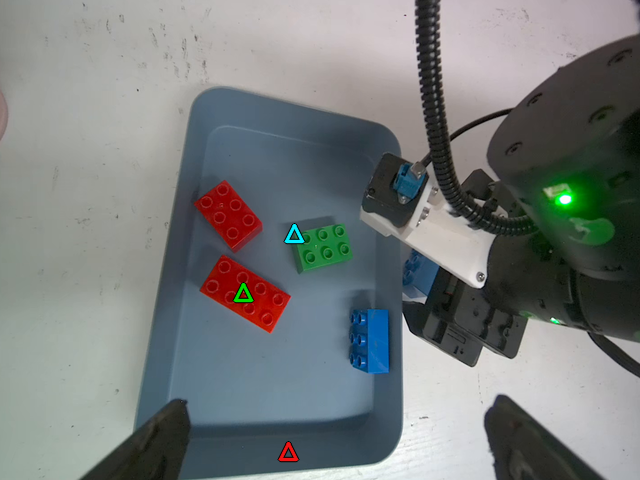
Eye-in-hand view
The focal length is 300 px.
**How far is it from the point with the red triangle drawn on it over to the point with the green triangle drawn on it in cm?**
11.7 centimetres.

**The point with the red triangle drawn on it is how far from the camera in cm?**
22.9 centimetres.

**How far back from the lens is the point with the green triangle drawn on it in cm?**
24.4 centimetres.

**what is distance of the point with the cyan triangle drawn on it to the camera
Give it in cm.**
28.6 centimetres.

